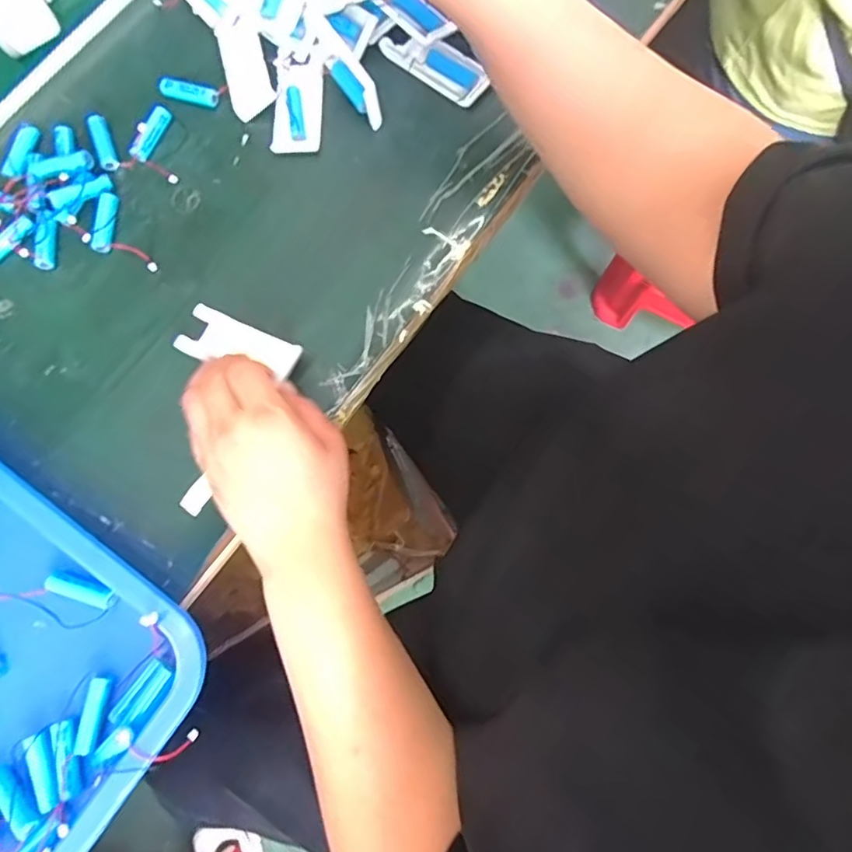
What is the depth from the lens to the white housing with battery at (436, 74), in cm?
48.8
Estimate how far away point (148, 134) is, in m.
0.481
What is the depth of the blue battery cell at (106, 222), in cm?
47.5
